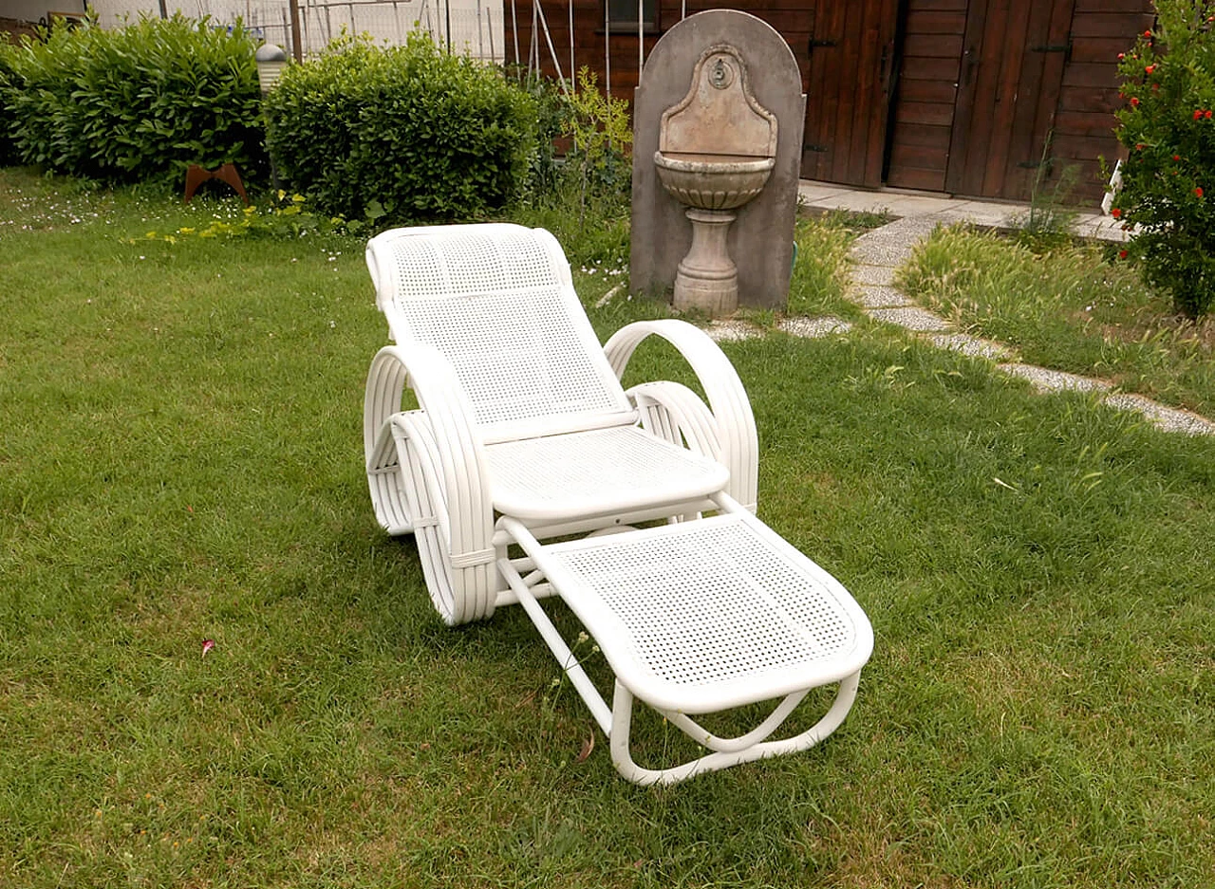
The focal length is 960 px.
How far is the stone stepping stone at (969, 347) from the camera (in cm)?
447.3
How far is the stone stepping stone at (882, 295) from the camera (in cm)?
531.6
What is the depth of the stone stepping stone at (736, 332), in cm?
479.3
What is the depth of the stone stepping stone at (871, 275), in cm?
576.2
